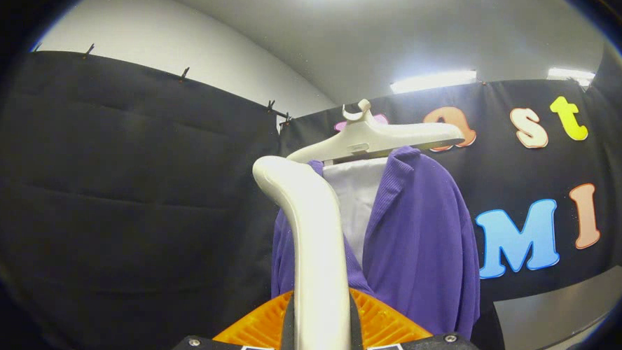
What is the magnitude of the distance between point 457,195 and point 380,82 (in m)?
3.042

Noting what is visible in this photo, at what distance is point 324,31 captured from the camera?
76.32 inches

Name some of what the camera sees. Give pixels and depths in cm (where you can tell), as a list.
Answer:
- white inner shirt (358, 199): 37.6 cm
- cream garment steamer (313, 259): 11.4 cm
- purple cardigan (425, 245): 28.8 cm
- cream hanger (383, 136)

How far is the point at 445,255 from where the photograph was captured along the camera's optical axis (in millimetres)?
268

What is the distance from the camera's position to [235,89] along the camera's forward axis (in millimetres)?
1696

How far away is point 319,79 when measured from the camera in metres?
2.893

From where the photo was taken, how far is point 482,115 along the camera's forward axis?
2.619 feet

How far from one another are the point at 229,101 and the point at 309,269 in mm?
1169

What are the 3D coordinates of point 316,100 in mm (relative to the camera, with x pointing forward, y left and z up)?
(2965, -62, 1162)

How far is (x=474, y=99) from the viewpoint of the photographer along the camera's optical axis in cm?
83.7

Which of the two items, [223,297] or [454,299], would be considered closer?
[454,299]

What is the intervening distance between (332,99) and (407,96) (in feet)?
8.353

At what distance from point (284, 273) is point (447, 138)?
1.316ft

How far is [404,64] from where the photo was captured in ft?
7.746

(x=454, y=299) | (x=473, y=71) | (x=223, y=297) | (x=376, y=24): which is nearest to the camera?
(x=454, y=299)

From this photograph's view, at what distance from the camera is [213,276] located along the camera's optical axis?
733 millimetres

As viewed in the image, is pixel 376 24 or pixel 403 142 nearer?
pixel 403 142

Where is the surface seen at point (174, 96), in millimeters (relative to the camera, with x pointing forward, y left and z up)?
(804, 582, 396)
